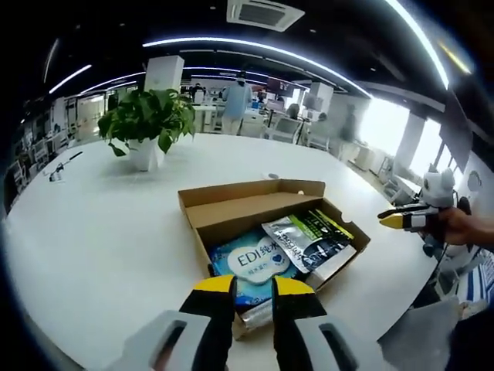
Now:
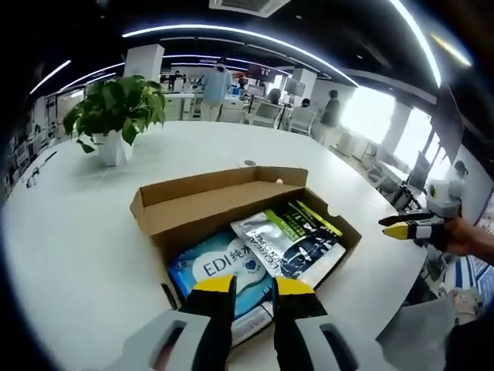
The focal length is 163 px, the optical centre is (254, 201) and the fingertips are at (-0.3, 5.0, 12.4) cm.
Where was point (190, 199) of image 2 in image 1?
[223, 204]
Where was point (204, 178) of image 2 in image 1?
[235, 187]
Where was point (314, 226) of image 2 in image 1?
[330, 230]
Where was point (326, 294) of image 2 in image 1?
[336, 291]
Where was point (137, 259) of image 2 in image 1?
[173, 252]
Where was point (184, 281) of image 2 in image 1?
[219, 270]
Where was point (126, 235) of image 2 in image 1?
[162, 232]
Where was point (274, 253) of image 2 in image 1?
[297, 249]
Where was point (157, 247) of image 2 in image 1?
[200, 239]
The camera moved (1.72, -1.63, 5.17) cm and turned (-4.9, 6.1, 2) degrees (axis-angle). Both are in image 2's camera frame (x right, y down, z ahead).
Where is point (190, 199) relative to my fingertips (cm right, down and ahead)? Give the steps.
In image 1: (223, 204)
Lens distortion: too large to triangulate
Depth ~ 30.5 cm
Right of the camera ~ -12.8 cm
Down from the camera ~ -0.4 cm
Offset = (right, down, depth) - fingertips = (-12.8, -0.4, 30.5) - (-0.3, 5.0, 12.4) = (-12.5, -5.4, 18.1) cm
Between the fingers? no
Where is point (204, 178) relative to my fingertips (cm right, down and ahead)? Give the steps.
In image 1: (235, 187)
Lens distortion: too large to triangulate
Depth ~ 34.6 cm
Right of the camera ~ -11.2 cm
Down from the camera ~ -4.9 cm
Offset = (right, down, depth) - fingertips = (-11.2, -4.9, 34.6) - (-0.3, 5.0, 12.4) = (-10.9, -9.9, 22.2) cm
Between the fingers? no
